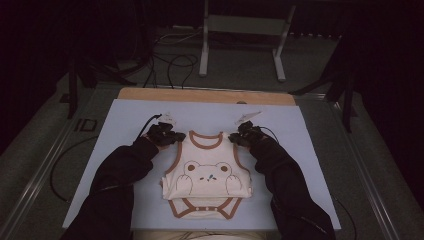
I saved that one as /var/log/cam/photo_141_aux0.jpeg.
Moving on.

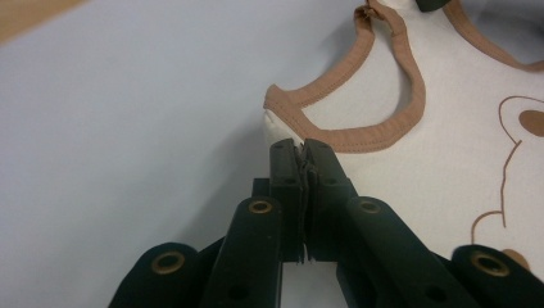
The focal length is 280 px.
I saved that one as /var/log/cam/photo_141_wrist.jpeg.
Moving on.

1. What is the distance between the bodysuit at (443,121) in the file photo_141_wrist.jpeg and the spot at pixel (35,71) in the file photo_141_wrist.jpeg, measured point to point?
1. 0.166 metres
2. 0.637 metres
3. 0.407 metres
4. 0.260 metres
4. 0.260 metres
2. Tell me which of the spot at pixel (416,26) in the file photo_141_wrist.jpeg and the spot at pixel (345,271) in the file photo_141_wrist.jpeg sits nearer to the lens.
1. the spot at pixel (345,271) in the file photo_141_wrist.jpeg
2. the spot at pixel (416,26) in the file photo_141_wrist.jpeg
1. the spot at pixel (345,271) in the file photo_141_wrist.jpeg
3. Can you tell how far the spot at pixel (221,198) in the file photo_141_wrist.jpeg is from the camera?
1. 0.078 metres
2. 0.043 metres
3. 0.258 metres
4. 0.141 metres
4. 0.141 metres
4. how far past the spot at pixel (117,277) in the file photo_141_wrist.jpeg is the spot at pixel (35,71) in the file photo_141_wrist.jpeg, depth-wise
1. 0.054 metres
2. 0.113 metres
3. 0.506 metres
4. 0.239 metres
1. 0.054 metres
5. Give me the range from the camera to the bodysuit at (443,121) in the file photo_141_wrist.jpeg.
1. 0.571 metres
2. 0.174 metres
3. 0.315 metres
2. 0.174 metres
